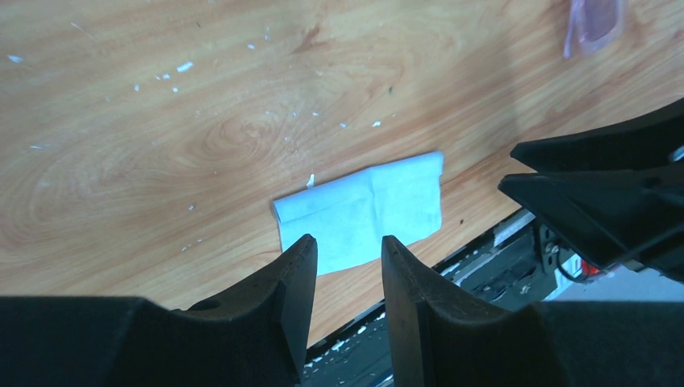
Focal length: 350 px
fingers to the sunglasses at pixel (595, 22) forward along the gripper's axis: 0.239m.
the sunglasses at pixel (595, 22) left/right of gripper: Right.
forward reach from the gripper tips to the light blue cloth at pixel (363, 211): 0.074m.
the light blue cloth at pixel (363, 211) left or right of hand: Right.
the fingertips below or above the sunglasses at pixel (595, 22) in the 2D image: Below.
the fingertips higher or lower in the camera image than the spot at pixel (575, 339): Higher.
